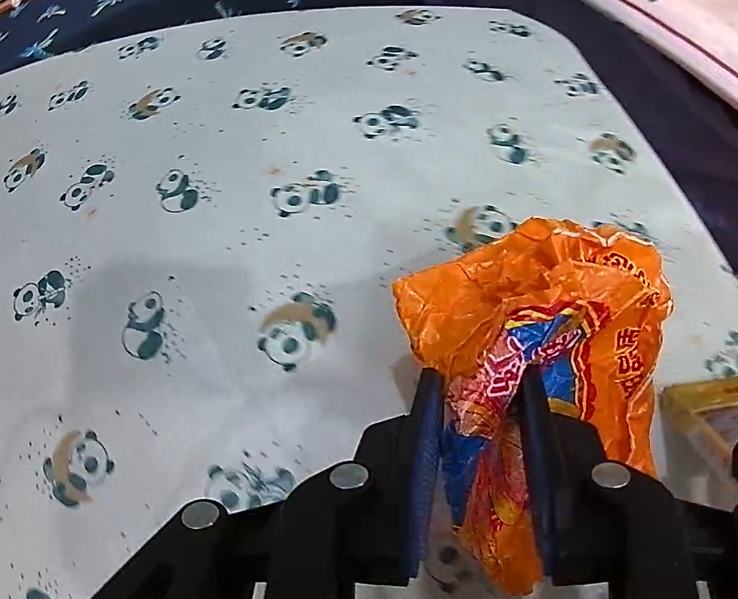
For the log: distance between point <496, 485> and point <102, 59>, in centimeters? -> About 40.1 centimeters
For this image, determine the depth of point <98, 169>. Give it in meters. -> About 0.259 meters
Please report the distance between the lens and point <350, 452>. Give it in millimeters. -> About 180 millimeters
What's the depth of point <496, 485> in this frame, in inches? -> About 4.5 inches
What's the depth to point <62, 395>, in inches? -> About 7.4 inches
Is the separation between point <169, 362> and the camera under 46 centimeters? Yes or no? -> Yes
